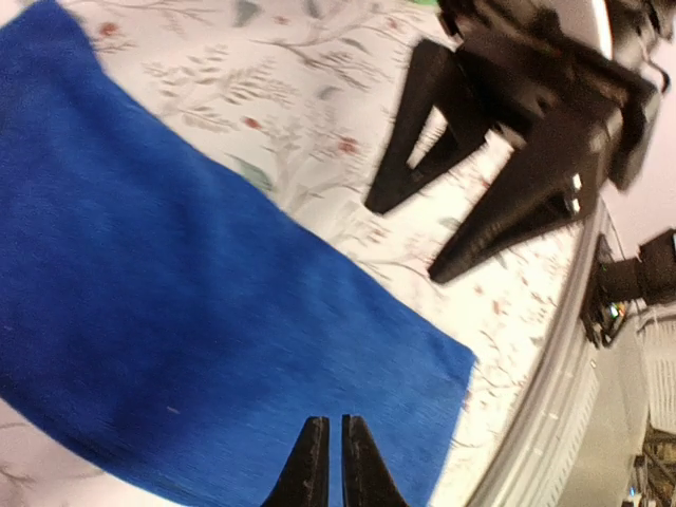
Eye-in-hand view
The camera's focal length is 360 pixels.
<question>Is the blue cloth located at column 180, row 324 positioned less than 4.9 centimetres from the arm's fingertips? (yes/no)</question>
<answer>No</answer>
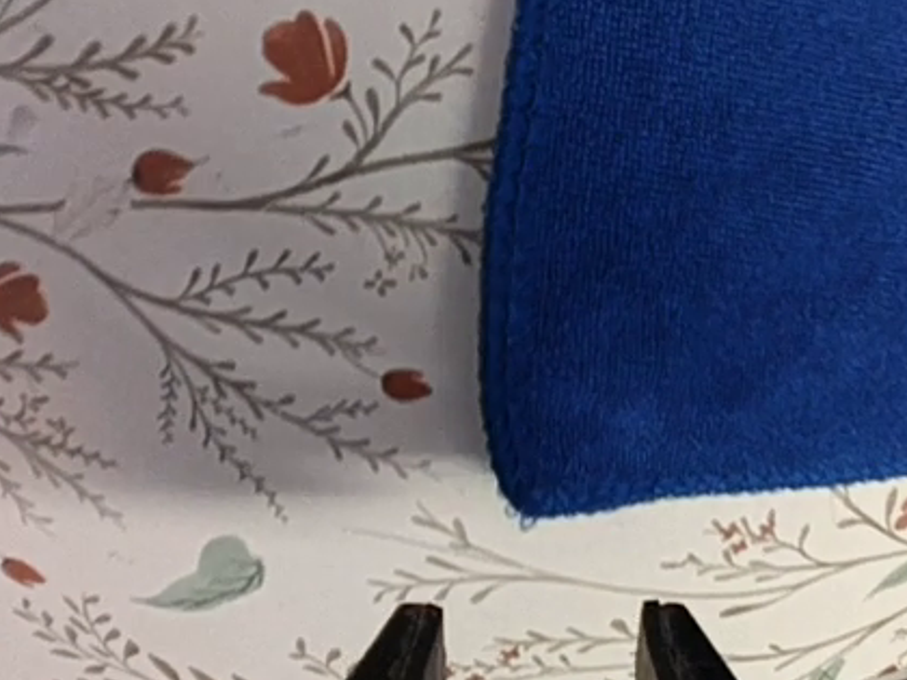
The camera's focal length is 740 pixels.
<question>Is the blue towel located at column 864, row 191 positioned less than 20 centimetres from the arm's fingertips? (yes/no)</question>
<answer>Yes</answer>
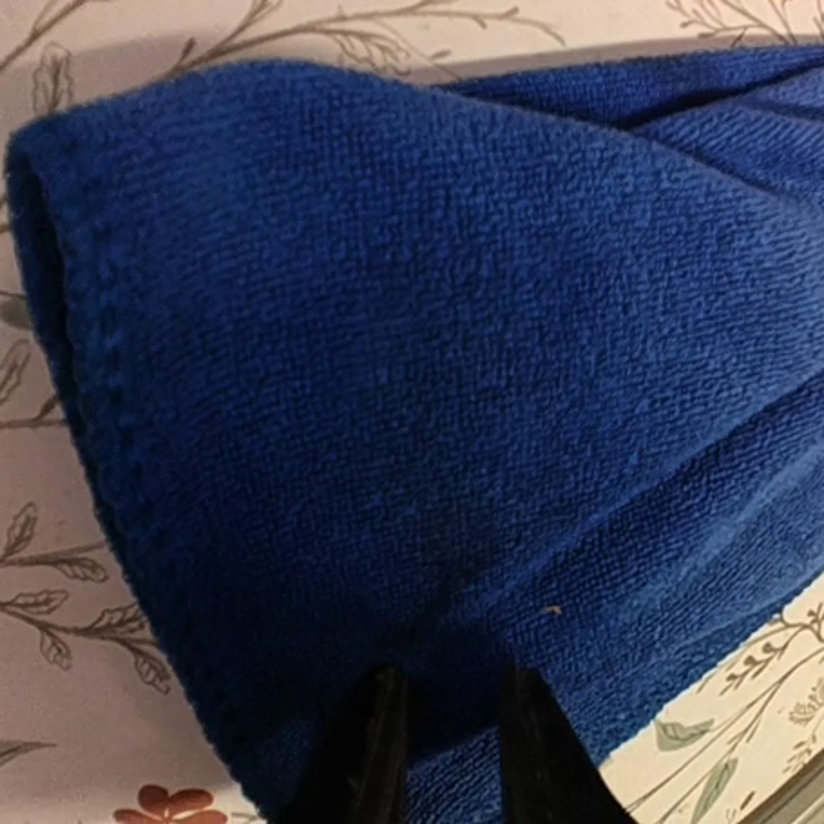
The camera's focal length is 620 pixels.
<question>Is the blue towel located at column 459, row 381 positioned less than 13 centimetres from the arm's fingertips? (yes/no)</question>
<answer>Yes</answer>
